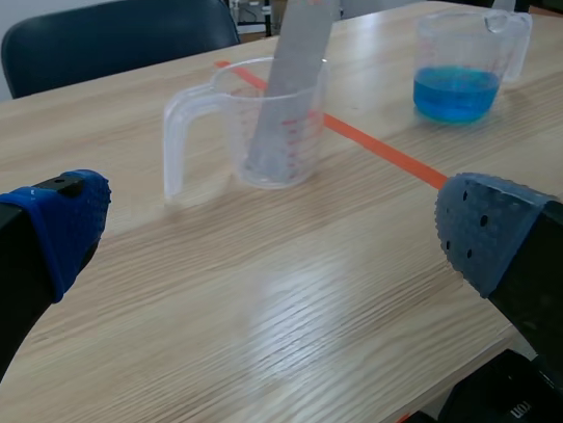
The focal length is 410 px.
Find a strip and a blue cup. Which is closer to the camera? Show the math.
Strip: at (272, 130), depth ~ 29.1 cm
Blue cup: at (464, 54), depth ~ 36.6 cm
Depths: 29.1 < 36.6
Closer to the camera: strip
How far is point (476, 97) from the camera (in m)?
0.386
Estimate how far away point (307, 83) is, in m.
0.331
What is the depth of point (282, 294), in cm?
24.6
